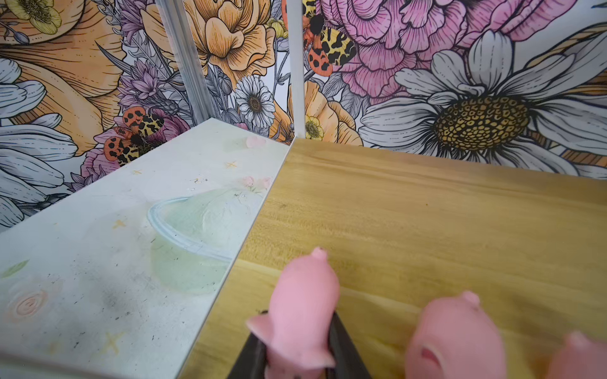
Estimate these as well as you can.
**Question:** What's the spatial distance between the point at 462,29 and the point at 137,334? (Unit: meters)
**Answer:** 0.526 meters

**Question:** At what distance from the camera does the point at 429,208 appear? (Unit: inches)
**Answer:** 6.2 inches.

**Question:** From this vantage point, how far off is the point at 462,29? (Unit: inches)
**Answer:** Close to 10.5 inches.

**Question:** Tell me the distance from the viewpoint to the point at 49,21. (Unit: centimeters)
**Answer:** About 35.5 centimeters.

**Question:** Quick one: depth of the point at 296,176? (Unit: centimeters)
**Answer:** About 18.3 centimeters.

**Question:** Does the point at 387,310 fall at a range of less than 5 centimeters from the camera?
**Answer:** No.

